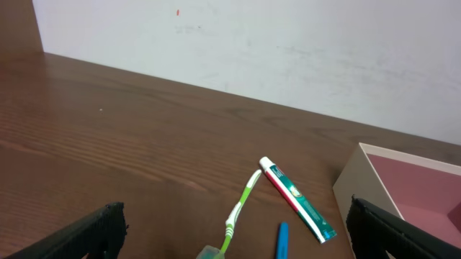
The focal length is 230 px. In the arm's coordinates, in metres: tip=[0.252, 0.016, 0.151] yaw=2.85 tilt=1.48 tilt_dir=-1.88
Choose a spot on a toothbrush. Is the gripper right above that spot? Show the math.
Toothbrush: at (231, 221)
Where the gripper would land: below the image
Offset right in the image: about 0.034 m
Offset up in the image: about 0.116 m
Image right, in the arm's axes = (cos(yaw), sin(yaw)) = (cos(2.85), sin(2.85)) = (-0.958, 0.287)
Image up, in the arm's axes = (-sin(yaw), cos(yaw)) = (-0.287, -0.958)
Move = offset right * image right + offset up * image up = 0.034 * (-0.958, 0.287) + 0.116 * (-0.287, -0.958) = (-0.066, -0.101) m
Target = tip + move = (0.252, 0.016) + (-0.066, -0.101) = (0.186, -0.085) m
Length of the move = sqrt((-0.066)^2 + (-0.101)^2) = 0.121 m
Lined up (within 0.02 m)? 0.121 >= 0.02, so no
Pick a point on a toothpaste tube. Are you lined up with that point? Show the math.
Toothpaste tube: at (319, 226)
Where the gripper would land: below the image
Offset right in the image: about 0.147 m
Offset up in the image: about 0.123 m
Image right, in the arm's axes = (cos(yaw), sin(yaw)) = (cos(2.85), sin(2.85)) = (-0.958, 0.287)
Image up, in the arm's axes = (-sin(yaw), cos(yaw)) = (-0.287, -0.958)
Move = offset right * image right + offset up * image up = 0.147 * (-0.958, 0.287) + 0.123 * (-0.287, -0.958) = (-0.176, -0.076) m
Target = tip + move = (0.252, 0.016) + (-0.176, -0.076) = (0.076, -0.060) m
Length of the move = sqrt((-0.176)^2 + (-0.076)^2) = 0.192 m
Lined up (within 0.02 m)? 0.192 >= 0.02, so no
